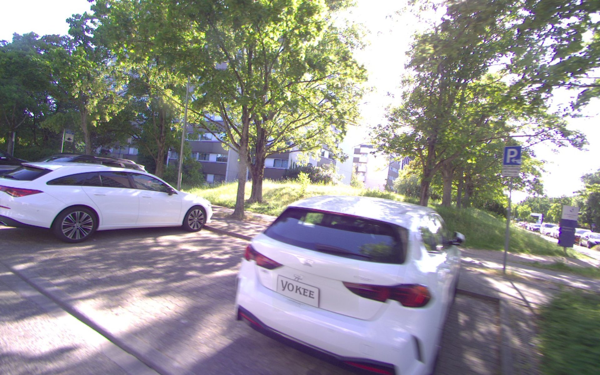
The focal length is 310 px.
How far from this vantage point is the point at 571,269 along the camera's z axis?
9245mm

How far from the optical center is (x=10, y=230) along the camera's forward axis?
19.8 ft

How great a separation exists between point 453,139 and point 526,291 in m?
6.75

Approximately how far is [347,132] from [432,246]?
26.5 feet

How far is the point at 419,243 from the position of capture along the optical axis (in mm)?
2435

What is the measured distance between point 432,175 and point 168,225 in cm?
1005

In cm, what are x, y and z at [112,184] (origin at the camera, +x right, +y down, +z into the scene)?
(-384, -23, 628)

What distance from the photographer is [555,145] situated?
15273 millimetres

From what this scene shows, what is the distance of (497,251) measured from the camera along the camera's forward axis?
11.9m

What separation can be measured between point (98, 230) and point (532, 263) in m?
12.0

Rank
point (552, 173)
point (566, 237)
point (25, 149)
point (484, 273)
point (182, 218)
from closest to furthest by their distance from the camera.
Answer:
point (484, 273), point (182, 218), point (566, 237), point (552, 173), point (25, 149)

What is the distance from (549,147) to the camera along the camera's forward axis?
15182 millimetres

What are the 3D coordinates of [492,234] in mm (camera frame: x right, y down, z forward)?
(8849, 1739, 14312)

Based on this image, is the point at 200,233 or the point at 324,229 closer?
the point at 324,229

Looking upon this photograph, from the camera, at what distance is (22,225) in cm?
511

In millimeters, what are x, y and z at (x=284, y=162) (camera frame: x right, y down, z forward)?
(-2217, -4183, 40327)

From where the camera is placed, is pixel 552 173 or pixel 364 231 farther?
pixel 552 173

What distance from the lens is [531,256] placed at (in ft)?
39.5

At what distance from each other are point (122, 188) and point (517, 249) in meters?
14.6

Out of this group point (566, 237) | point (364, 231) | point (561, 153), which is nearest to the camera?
point (364, 231)

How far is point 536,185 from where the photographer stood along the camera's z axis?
35.5 meters

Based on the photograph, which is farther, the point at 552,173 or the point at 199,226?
the point at 552,173

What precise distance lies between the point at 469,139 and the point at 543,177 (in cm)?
2449
